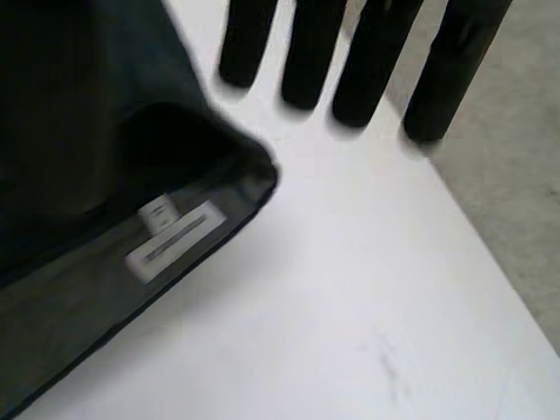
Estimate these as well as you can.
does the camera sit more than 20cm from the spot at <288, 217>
Yes
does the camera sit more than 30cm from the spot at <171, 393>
No
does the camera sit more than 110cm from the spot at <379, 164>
No
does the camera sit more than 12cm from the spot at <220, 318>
Yes
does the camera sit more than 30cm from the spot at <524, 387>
Yes
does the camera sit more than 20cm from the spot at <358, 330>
Yes
